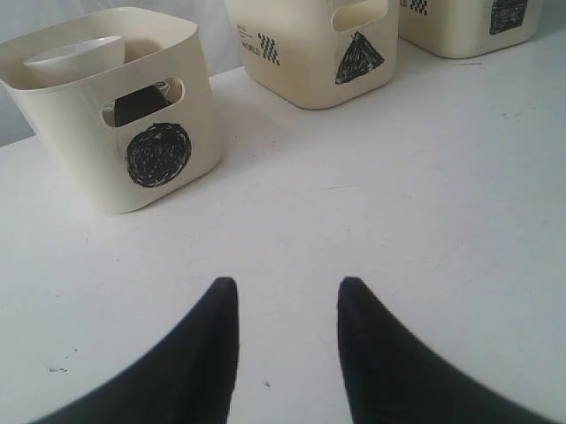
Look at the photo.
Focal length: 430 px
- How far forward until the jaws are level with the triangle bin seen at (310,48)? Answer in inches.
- Close to 16.2 in.
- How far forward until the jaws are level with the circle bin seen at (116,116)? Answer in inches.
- Close to 11.3 in.
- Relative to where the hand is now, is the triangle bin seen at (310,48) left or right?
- That's right.
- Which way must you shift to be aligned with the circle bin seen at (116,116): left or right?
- Left, no doubt.
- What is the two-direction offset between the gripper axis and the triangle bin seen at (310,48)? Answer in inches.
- The gripper should go 1.2 in to the right and 2.1 in up.
